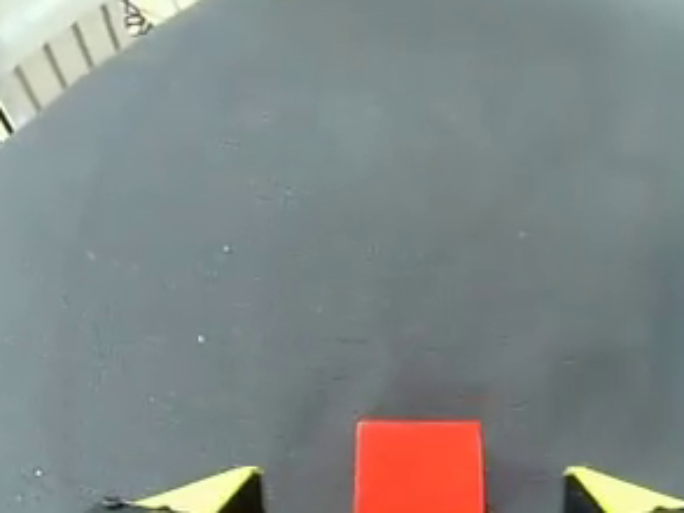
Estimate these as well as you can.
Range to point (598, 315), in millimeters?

About 157 mm from the camera.

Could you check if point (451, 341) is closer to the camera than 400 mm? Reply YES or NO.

YES

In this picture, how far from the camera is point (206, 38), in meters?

It's roughly 0.260 m from the lens.

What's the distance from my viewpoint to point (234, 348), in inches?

Looks like 6.3 in.

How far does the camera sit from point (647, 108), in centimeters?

About 21.6 cm.

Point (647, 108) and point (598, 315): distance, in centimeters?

The distance is about 13.7 cm.

